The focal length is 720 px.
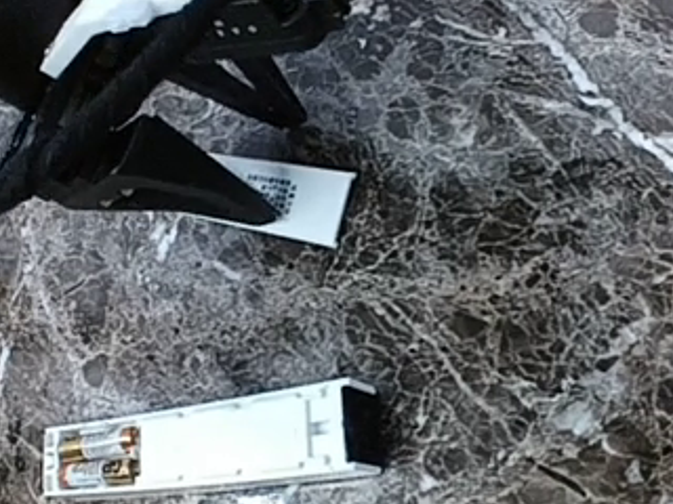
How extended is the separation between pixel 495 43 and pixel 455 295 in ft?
0.333

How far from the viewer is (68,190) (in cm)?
23.5

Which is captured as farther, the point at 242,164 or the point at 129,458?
the point at 242,164

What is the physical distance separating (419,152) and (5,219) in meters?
0.264

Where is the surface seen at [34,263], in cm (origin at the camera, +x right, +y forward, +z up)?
(-16.3, 36.6, -0.6)

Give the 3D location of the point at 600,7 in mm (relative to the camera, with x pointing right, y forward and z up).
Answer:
(97, 248, 93)

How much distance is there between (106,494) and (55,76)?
157 mm

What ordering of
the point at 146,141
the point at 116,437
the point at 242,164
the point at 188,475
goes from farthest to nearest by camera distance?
the point at 242,164, the point at 116,437, the point at 188,475, the point at 146,141

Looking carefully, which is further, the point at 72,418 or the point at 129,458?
the point at 72,418

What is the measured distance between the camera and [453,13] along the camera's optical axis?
28.2 centimetres

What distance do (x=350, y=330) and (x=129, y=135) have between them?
0.331 feet

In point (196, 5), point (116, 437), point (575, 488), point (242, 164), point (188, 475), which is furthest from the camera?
point (242, 164)

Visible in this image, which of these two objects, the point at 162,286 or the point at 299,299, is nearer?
the point at 299,299

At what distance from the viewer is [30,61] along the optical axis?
209 mm

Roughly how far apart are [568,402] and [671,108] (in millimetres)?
105

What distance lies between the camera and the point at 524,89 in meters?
0.252

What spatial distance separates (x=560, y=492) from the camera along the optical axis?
19.8 centimetres

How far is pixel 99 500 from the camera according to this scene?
0.287 meters

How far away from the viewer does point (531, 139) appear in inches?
9.58

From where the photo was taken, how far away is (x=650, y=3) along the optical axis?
0.778 ft

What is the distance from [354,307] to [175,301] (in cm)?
8.7

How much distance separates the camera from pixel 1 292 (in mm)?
375

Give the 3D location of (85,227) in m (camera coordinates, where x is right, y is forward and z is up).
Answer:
(-0.128, 0.352, 0.012)
